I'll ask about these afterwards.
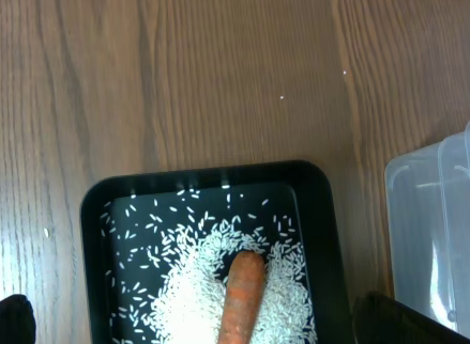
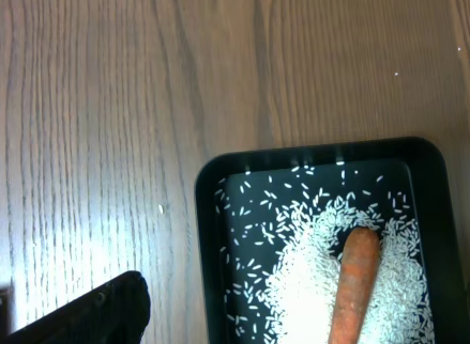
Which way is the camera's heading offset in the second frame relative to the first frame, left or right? left
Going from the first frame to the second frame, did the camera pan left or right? left
